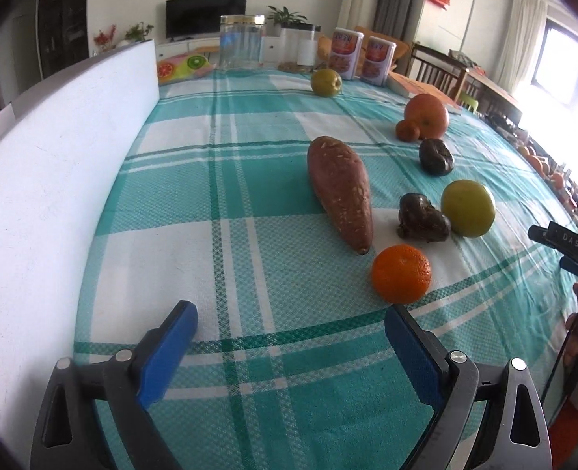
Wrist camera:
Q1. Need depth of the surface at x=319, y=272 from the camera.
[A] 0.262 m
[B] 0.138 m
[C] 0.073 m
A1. B

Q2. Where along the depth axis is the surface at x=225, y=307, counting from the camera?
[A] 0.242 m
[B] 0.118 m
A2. B

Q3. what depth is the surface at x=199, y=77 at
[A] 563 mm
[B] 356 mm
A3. B

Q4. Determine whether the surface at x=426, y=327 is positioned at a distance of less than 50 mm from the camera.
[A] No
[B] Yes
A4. A

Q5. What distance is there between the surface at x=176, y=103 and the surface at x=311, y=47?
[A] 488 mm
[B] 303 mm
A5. B

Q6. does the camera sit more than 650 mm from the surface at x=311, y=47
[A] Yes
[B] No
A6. B

